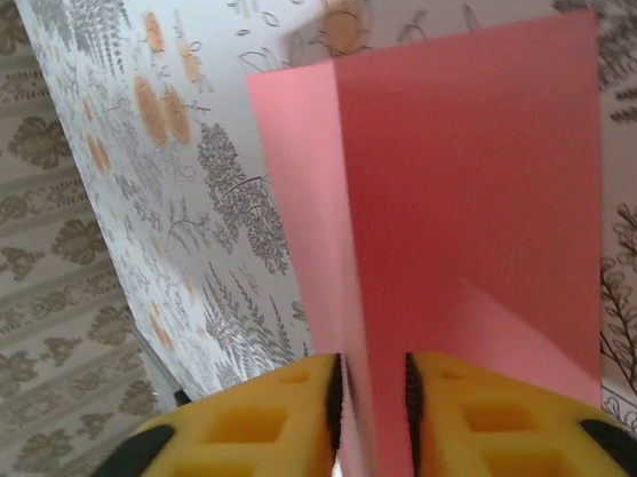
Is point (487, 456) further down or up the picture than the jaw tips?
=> down
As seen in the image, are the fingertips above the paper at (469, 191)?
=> no
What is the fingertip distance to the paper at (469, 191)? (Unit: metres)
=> ~0.044 m
